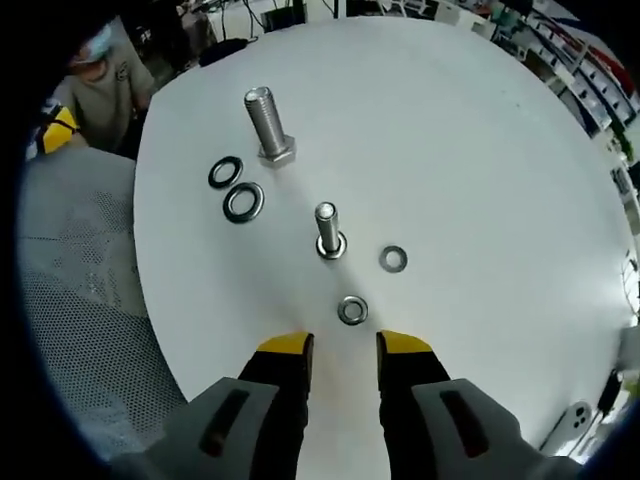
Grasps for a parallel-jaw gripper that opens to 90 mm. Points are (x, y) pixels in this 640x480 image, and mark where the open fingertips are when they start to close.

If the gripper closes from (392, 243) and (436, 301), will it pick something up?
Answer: No

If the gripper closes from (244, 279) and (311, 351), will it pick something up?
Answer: No

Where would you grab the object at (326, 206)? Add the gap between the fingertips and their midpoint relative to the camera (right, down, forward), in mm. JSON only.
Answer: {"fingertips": [[301, 255], [356, 216]], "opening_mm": 37, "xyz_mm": [-4, -2, 114]}

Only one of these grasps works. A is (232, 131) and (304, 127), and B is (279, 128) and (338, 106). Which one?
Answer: A

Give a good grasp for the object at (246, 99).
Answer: [[247, 137], [287, 114]]

